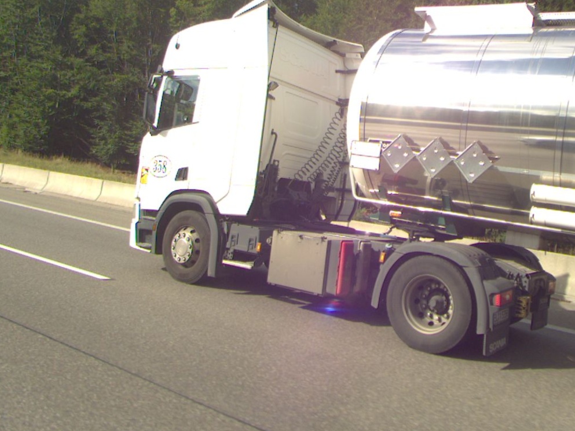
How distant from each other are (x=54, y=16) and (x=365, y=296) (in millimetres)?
68066

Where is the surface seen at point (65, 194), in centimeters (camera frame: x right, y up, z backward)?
(-805, 76, -2244)

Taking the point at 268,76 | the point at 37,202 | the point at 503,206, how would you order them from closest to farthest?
the point at 503,206 → the point at 268,76 → the point at 37,202

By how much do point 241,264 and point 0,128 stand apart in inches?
2911

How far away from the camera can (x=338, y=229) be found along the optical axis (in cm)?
755

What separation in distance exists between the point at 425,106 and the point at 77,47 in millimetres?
71793

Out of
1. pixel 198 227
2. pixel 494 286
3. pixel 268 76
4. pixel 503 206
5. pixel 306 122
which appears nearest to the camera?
pixel 494 286

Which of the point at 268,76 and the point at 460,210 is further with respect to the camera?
the point at 268,76

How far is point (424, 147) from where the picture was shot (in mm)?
5888

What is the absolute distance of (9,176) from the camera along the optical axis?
83.5ft

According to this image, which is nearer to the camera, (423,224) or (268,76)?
(423,224)

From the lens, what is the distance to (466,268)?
597cm

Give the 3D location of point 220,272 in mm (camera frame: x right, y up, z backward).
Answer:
(-843, -722, -7713)

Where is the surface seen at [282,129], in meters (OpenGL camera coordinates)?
(-0.05, 1.04, -7.18)

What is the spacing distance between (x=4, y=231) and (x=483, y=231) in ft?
29.5

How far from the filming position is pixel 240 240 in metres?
7.52

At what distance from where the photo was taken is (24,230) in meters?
12.0

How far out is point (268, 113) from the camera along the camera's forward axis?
286 inches

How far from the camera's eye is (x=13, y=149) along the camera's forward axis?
65607 mm

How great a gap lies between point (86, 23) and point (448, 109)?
58.4 metres

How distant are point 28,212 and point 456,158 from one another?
12.7m

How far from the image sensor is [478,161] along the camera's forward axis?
18.5ft

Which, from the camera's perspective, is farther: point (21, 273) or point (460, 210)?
point (21, 273)
